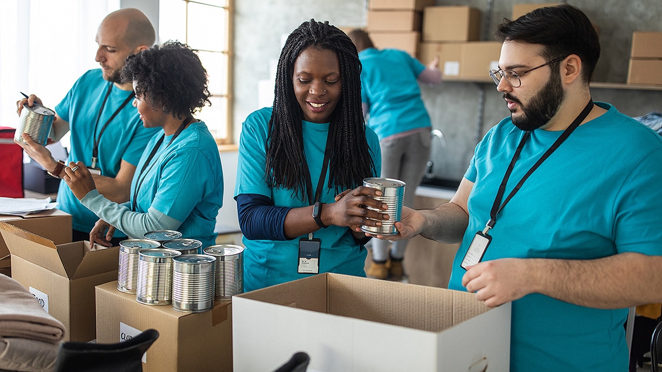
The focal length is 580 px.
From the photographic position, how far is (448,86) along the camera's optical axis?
5.19 meters

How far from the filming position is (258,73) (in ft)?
21.3

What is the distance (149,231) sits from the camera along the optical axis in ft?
5.66

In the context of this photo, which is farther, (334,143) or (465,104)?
(465,104)

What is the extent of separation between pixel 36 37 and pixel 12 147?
1785mm

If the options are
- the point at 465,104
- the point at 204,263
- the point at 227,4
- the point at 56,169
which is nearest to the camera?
the point at 204,263

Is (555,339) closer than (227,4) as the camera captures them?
Yes

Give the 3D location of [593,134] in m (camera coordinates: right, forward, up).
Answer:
(0.57, 1.27, 0.11)

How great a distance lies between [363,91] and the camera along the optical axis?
4246 millimetres

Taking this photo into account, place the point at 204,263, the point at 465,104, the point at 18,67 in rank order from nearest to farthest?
the point at 204,263, the point at 18,67, the point at 465,104

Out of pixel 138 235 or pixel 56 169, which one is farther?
pixel 56 169

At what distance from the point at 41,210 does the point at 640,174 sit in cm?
197

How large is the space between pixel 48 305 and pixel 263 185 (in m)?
0.67

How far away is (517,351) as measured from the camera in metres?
1.27

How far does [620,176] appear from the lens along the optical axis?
3.89 feet

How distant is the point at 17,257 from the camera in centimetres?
168

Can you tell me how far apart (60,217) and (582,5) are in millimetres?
4129

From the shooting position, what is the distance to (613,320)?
4.21 feet

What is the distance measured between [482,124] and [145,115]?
12.1 ft

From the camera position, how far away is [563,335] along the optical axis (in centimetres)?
126

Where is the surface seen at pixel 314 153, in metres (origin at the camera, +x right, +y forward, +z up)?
(-0.04, 1.60, 0.09)

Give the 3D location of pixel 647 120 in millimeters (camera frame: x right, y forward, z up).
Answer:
(1612, 2967, 335)

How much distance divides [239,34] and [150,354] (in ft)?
19.0
